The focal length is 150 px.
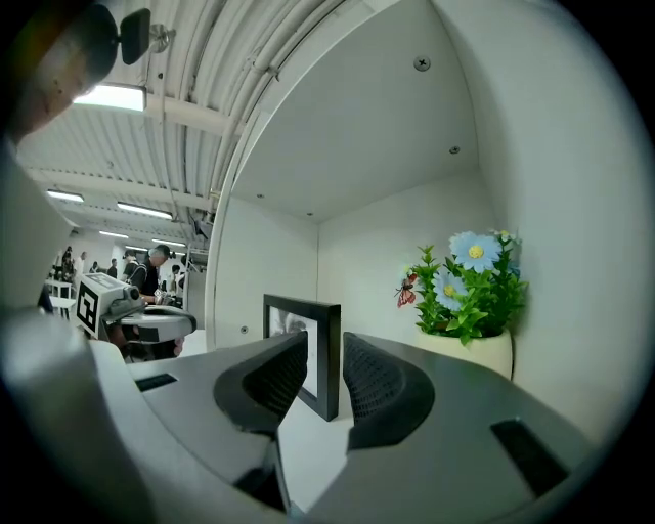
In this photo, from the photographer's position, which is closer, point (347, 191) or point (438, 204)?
point (438, 204)

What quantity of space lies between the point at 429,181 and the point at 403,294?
20.3cm

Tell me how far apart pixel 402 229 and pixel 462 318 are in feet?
0.63

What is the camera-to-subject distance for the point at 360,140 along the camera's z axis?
16.4cm

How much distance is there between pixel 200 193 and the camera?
7.586 ft

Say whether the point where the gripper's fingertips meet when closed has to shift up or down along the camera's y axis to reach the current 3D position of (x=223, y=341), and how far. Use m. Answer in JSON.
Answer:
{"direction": "down", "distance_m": 0.100}

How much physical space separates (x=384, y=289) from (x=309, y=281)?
19.4 centimetres

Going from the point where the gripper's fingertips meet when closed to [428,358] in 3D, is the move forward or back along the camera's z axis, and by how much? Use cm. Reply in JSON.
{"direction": "back", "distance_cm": 4.7}

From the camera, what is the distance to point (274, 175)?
23.1cm

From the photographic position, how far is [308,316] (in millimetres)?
143

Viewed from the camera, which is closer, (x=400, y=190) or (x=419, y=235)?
(x=419, y=235)

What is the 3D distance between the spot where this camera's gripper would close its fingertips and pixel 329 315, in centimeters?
2.4

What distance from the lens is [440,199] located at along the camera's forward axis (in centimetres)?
20.9

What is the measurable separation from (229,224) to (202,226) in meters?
3.84

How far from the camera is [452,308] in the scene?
0.328 feet

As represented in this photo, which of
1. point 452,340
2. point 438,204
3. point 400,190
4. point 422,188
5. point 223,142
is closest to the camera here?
point 452,340

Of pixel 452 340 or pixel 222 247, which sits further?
pixel 222 247

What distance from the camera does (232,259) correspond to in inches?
10.76

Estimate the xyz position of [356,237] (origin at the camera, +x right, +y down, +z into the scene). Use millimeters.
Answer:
(63, -47, 332)

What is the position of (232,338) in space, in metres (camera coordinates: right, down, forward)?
(-0.182, 0.151, 0.250)

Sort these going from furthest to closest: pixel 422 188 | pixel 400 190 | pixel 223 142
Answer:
pixel 223 142 → pixel 400 190 → pixel 422 188

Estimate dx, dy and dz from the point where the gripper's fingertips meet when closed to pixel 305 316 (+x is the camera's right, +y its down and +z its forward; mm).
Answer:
(-15, 4, 41)

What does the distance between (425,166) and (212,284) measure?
0.41 m

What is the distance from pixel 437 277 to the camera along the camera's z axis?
114 mm

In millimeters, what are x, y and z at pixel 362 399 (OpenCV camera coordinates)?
(20, 81, 70)

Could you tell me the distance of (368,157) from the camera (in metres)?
0.19

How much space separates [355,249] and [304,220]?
163mm
